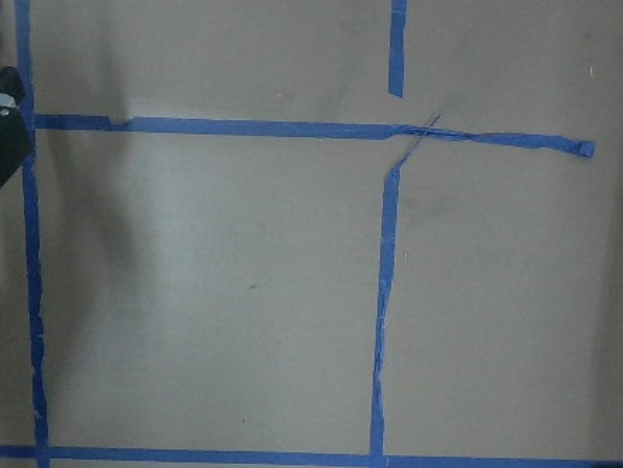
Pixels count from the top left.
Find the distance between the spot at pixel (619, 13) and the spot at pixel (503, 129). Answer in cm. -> about 10.4 cm
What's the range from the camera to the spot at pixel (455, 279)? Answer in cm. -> about 45.7 cm
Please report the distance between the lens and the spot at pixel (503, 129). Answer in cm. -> about 43.9 cm
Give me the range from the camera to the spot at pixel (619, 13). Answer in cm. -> about 42.4 cm
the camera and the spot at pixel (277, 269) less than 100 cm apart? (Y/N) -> Y
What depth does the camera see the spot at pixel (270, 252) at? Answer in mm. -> about 457 mm
